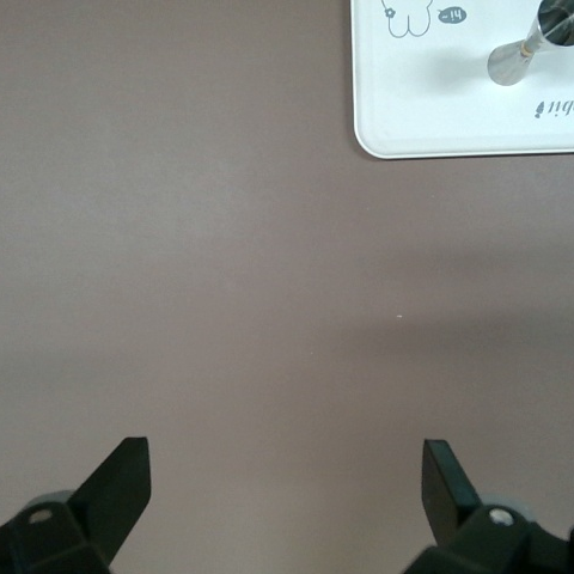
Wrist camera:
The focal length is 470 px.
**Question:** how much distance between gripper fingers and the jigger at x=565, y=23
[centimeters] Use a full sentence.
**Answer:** The gap from the gripper tips to the jigger at x=565, y=23 is around 39.5 cm.

